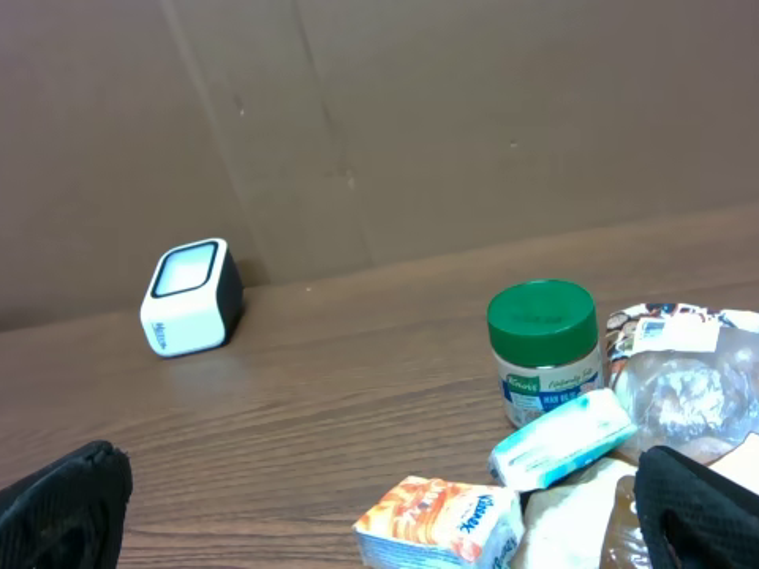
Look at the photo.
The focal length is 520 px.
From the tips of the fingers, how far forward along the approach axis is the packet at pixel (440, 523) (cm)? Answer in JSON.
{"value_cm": 10.2}
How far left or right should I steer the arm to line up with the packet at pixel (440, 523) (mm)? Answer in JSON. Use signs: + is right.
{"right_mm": 22}
